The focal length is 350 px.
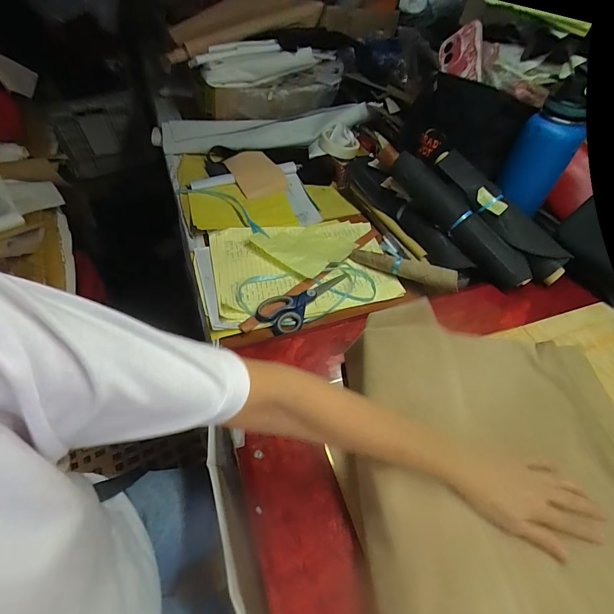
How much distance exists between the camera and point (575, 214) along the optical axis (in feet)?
2.022

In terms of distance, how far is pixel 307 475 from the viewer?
1.370 feet

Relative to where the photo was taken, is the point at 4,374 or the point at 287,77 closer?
the point at 4,374

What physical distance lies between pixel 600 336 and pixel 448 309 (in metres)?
0.233

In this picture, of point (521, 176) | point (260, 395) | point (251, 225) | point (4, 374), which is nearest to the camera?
point (4, 374)

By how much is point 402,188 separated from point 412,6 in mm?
743

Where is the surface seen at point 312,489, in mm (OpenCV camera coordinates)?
(6, 210, 408)

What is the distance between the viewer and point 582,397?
468 mm

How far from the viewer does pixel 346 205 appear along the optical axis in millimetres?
815

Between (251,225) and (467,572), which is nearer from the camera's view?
(467,572)

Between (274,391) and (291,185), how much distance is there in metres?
0.648

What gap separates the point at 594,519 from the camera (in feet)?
1.241

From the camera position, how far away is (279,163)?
868mm

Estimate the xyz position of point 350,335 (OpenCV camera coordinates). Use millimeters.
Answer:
(67, 43, 544)

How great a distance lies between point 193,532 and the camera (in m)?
0.494

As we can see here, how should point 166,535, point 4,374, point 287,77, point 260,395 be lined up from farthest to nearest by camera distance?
point 287,77 → point 166,535 → point 260,395 → point 4,374

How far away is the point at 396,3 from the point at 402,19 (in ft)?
0.261

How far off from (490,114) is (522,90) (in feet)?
0.276

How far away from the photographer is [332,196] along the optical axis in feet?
2.751

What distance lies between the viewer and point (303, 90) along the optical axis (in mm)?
888

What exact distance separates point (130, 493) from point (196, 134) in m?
0.808

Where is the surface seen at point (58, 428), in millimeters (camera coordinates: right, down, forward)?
(-142, 70, 203)

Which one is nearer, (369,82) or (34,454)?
(34,454)
